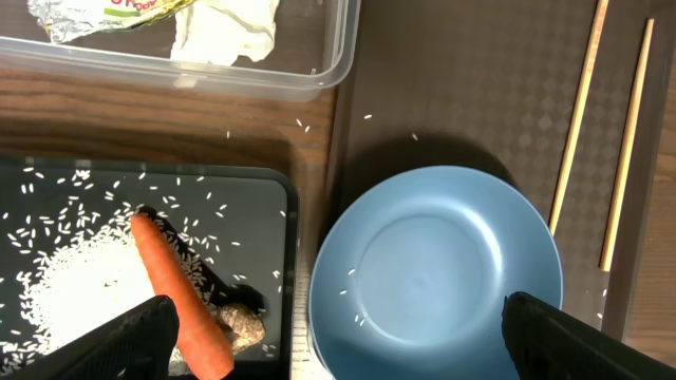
On which side, left or right, of the fingers is the black tray at (257, 191)?
Answer:
left
What's the fingertip-to-target distance if the target is the carrot? Answer in centimeters. Leave out the unit.
Answer:
19.1
From where this photo was taken, how far away is the black tray at (257, 191)? Answer in centimeters. Leave out the unit.
Answer:
28.6
